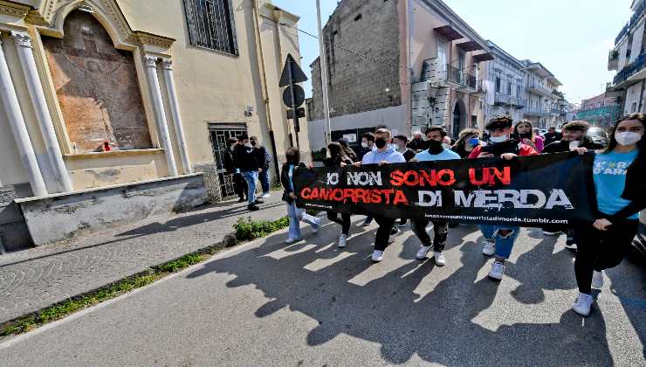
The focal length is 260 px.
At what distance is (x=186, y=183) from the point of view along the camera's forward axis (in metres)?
6.85

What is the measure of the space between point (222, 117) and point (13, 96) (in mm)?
3950

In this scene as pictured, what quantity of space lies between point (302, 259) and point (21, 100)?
5879 mm

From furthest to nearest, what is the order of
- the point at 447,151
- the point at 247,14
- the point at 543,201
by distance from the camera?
1. the point at 247,14
2. the point at 447,151
3. the point at 543,201

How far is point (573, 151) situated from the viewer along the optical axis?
2.44m

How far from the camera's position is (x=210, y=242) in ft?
15.4

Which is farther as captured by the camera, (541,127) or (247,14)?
(541,127)

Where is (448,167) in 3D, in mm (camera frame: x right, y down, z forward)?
(1474, -190, 3059)

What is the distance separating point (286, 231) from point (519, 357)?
4.02 m

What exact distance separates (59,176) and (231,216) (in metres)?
3.32

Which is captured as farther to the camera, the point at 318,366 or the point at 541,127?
the point at 541,127

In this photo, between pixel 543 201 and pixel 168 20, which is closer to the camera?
pixel 543 201

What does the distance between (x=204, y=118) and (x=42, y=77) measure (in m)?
3.09

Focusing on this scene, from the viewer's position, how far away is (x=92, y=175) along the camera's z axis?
5.54m

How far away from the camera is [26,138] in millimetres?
4730

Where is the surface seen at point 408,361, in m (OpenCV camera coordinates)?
(0.66, 1.37, 2.01)

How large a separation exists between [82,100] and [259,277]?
5.51 meters

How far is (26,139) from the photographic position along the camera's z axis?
4.73m

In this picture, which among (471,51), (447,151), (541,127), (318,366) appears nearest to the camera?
(318,366)

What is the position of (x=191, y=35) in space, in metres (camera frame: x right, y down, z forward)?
(-3.49, -3.93, 6.90)

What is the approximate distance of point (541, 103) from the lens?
39.3 m

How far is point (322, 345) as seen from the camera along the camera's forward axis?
2234mm

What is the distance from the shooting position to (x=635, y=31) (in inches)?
808
